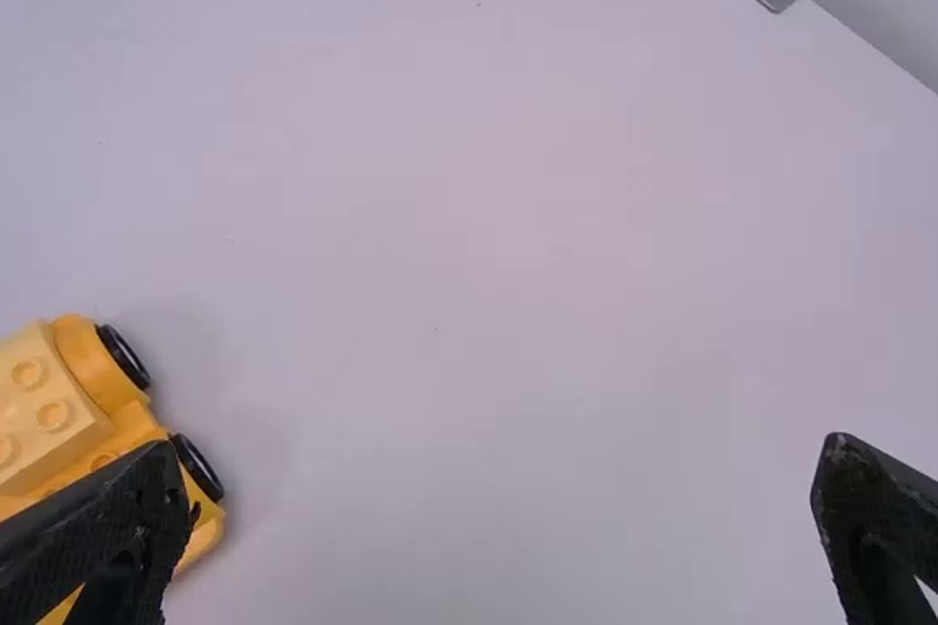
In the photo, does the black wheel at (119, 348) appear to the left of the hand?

Yes.

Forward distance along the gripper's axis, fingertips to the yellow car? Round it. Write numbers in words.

Eight centimetres.

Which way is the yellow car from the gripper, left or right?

Left.

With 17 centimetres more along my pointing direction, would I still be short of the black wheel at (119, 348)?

No.

